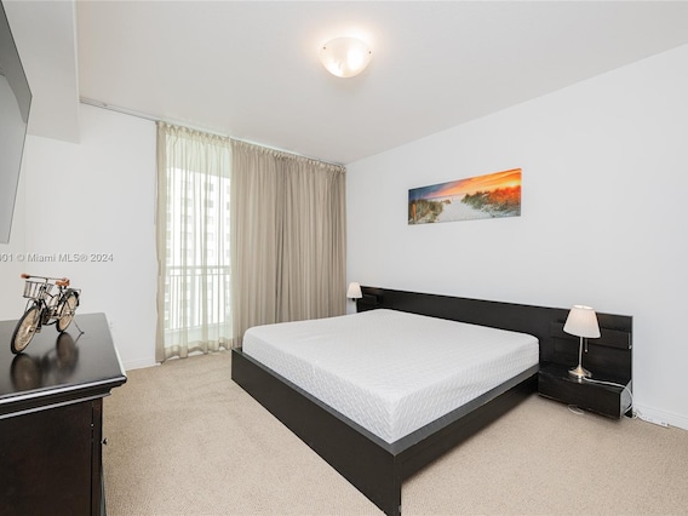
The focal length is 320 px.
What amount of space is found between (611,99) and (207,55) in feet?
10.4

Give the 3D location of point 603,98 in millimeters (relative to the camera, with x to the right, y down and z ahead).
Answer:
(2118, -1298, 2628)

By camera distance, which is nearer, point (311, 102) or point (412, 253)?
point (311, 102)

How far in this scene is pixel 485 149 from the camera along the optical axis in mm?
3376

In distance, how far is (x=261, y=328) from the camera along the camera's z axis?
113 inches

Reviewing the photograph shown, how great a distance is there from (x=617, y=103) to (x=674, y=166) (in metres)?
0.65

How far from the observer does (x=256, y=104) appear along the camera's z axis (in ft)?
10.3

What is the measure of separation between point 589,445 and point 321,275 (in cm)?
350

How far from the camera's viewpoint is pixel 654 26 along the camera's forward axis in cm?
209

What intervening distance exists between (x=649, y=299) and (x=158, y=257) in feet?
14.6

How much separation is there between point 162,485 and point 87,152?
308 centimetres

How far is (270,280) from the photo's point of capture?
14.2 feet

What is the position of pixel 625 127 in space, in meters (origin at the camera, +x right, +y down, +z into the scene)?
(2.22, -1.02, 2.54)

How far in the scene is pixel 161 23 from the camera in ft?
6.78

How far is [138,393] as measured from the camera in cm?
276

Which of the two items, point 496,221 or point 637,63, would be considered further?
point 496,221

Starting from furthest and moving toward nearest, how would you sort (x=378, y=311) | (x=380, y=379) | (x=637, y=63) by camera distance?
(x=378, y=311) → (x=637, y=63) → (x=380, y=379)

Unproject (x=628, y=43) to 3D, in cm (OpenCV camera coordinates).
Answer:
(198, -150, 225)

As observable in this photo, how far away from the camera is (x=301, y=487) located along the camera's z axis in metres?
1.66

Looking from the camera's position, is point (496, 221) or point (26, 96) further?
point (496, 221)

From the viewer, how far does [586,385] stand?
92.4 inches

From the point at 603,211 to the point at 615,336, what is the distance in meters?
1.00

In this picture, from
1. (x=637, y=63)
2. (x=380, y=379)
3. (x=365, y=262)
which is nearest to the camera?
(x=380, y=379)
